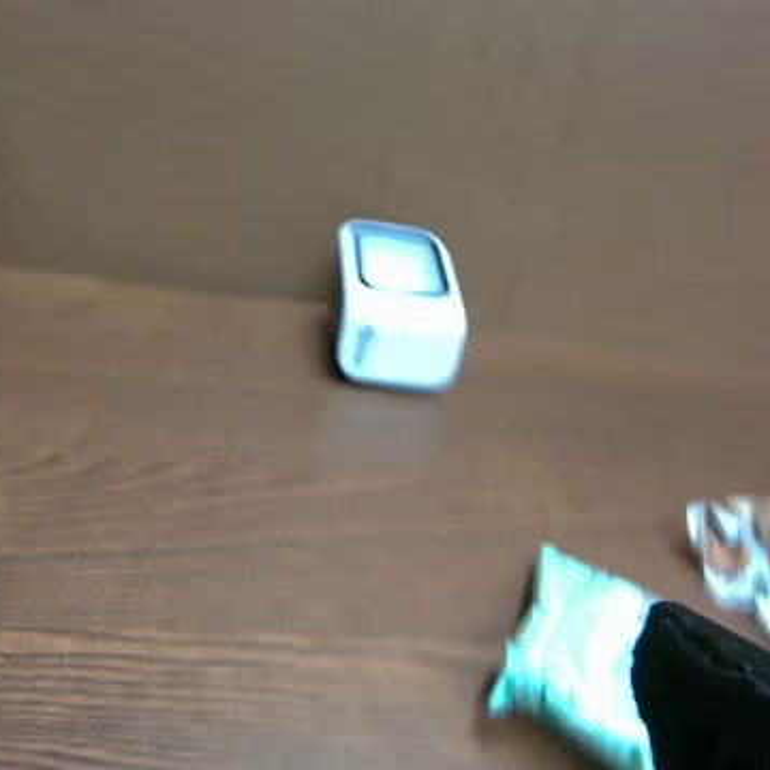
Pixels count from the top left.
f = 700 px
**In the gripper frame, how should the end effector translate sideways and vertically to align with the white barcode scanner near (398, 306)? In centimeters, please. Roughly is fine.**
7 cm to the right; 9 cm down

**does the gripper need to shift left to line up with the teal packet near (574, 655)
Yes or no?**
No

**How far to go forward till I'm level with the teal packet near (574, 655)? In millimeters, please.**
135 mm

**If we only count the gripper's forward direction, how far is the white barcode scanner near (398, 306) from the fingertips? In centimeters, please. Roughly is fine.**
40 cm

